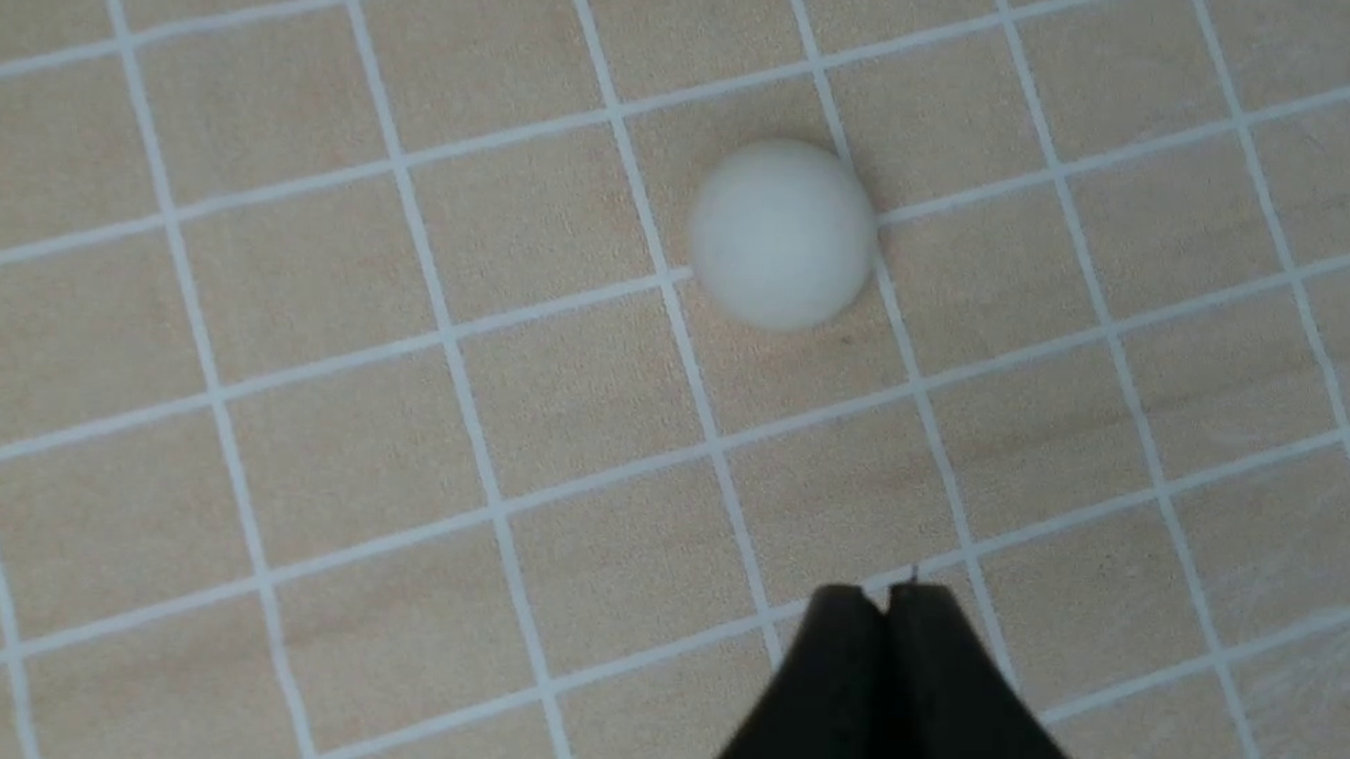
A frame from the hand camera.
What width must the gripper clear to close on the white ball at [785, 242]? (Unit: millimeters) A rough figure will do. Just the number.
38
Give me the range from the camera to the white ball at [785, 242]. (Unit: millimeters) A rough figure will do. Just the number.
248
